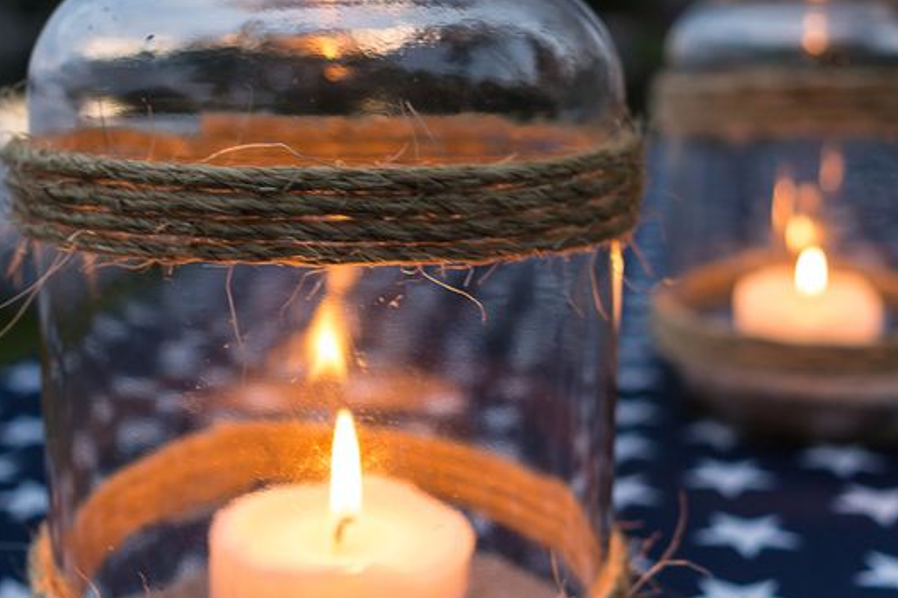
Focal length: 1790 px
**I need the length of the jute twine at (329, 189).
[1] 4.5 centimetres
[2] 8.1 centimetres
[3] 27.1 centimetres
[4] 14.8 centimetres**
4

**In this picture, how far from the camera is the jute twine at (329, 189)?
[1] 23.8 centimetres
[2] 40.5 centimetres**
2

